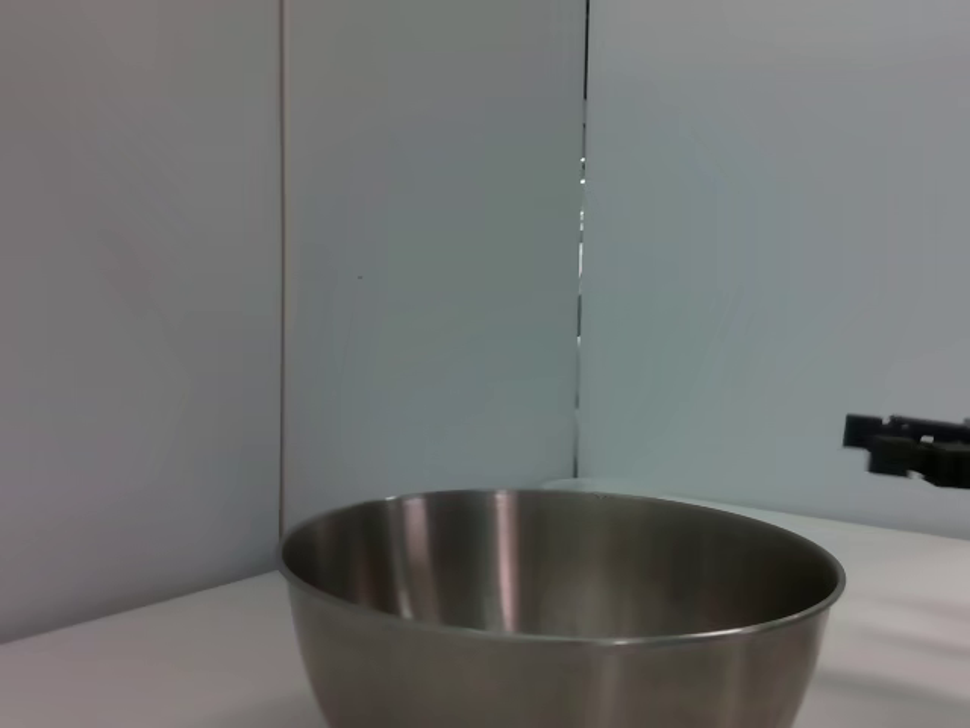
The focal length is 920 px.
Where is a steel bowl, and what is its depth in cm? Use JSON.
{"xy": [560, 615], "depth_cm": 43.3}
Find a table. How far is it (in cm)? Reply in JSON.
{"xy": [135, 669], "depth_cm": 46.4}
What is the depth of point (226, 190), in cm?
59.8
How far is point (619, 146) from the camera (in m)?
0.92
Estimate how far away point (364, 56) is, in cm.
69.0
